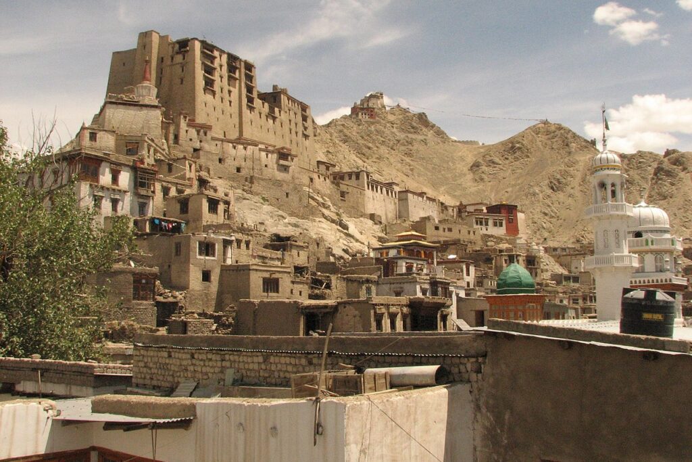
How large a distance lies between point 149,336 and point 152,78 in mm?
55831

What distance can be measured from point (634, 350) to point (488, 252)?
5488 cm

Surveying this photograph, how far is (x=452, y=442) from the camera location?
878cm

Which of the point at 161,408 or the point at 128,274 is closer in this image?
the point at 161,408

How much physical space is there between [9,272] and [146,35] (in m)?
51.3

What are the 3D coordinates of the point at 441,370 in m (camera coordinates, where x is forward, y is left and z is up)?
(9.32, -1.38, -2.01)

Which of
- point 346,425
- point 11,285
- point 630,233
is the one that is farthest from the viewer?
point 630,233

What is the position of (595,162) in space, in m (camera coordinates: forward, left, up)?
(25.08, -9.66, 2.67)

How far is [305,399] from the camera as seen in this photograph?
25.8 ft

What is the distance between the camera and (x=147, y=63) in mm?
62844

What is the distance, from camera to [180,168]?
4934 cm

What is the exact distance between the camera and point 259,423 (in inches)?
323

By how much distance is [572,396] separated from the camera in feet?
27.5

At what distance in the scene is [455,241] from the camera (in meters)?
65.6

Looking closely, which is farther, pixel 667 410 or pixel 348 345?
pixel 348 345

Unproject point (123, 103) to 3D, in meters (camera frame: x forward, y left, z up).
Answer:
(55.56, 19.13, 10.97)

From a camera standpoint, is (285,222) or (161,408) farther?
(285,222)

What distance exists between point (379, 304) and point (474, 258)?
3584 centimetres

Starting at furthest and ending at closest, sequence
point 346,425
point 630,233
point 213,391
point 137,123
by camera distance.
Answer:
point 137,123 > point 630,233 > point 213,391 > point 346,425

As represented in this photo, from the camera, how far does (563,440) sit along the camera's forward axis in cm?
833

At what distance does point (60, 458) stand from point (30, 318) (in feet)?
33.0

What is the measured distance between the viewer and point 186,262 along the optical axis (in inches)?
1276

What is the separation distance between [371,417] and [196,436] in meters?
2.79
